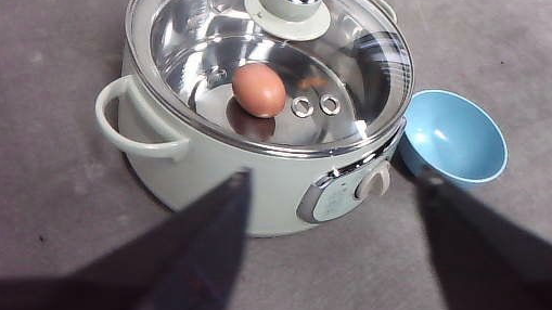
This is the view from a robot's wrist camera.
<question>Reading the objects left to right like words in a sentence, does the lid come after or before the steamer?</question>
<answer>after</answer>
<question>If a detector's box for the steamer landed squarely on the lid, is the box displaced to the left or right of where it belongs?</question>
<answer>right</answer>
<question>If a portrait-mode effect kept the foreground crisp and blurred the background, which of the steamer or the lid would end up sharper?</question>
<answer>the steamer</answer>
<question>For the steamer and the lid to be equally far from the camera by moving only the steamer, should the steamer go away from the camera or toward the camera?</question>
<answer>away from the camera</answer>
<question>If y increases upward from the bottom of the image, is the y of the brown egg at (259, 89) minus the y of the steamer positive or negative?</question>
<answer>positive</answer>
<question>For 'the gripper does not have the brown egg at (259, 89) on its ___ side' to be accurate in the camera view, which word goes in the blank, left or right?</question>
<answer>right</answer>
